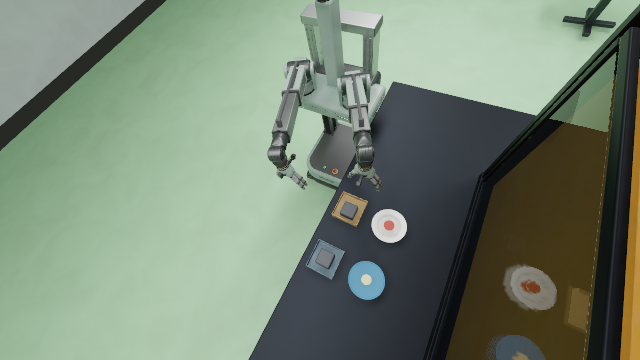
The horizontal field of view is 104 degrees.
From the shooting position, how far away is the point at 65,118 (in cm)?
331.0

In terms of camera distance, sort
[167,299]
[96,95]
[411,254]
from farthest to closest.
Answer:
[96,95], [167,299], [411,254]

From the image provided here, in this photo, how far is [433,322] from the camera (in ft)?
3.721

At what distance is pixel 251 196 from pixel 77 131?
8.586 ft

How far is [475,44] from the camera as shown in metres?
2.814

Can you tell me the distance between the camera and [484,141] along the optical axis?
148.2cm

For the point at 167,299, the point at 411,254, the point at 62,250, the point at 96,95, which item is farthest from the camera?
the point at 96,95

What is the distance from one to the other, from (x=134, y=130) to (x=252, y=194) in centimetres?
184.0

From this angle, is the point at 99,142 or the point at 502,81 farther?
the point at 99,142

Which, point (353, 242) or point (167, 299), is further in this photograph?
point (167, 299)

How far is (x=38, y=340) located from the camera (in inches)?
82.70

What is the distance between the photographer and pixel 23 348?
209.0 cm

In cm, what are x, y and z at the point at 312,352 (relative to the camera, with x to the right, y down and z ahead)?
(-3.4, 78.5, 115.3)

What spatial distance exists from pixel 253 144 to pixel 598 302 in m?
2.606

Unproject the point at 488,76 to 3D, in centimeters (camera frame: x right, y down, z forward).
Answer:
(172.8, -106.1, 259.6)

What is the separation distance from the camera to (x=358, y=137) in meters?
0.999

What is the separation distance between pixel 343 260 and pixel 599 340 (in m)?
1.016

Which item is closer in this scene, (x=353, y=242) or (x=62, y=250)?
(x=353, y=242)

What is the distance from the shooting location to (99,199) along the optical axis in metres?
2.647

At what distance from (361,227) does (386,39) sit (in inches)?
104.39

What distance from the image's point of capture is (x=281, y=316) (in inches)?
48.67

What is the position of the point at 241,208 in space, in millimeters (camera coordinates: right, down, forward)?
(-730, 265, 2356)

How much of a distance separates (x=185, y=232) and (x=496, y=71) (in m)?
3.463
